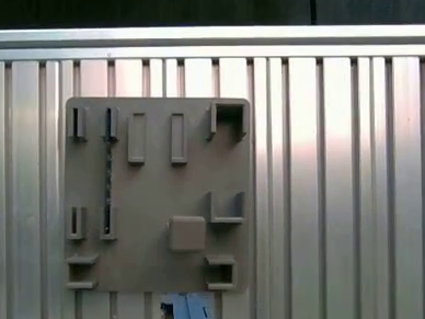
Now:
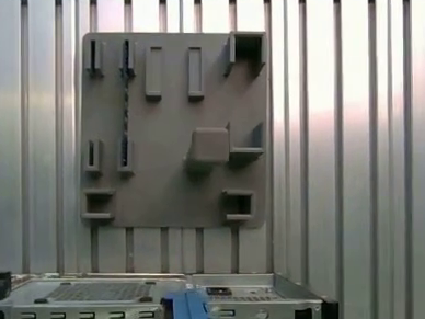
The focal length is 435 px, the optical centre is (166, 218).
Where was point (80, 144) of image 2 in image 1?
[64, 207]
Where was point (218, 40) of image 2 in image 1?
[201, 105]
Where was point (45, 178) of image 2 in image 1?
[29, 241]
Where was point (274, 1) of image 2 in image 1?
[257, 64]
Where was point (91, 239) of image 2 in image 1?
[75, 302]
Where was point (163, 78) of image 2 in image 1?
[146, 144]
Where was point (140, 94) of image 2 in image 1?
[123, 160]
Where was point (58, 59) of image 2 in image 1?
[42, 123]
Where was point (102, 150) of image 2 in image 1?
[85, 217]
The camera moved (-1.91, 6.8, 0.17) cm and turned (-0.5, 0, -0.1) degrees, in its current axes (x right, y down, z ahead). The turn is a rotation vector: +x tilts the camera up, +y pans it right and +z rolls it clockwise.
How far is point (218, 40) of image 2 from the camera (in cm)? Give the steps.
Match in image 1: (201, 105)
Lens distortion: small
With the camera's turn undone = (201, 105) rotated by (0.5, 0, 0.1) degrees = (201, 101)
Disparity in y = 101 − 40 = 61 px
Pixels from centre = 101 − 218 = -117 px
Depth = (focal length × move down − pixels from centre × move ahead) / disparity = (435 × 6.8 − (-117) × 0.17) / 61 = (2958 − (-19.89)) / 61 = 2977.89 / 61 = 48.8 cm
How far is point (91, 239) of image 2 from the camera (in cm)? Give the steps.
Match in image 1: (75, 302)
Lens distortion: small
With the camera's turn undone = (75, 302) rotated by (0.5, 0, 0.1) degrees = (75, 298)
Disparity in y = 298 − 239 = 59 px
Pixels from centre = 298 − 218 = 80 px
Depth = (focal length × move down − pixels from centre × move ahead) / disparity = (435 × 6.8 − 80 × 0.17) / 59 = (2958 − 13.6) / 59 = 2944.4 / 59 = 49.9 cm
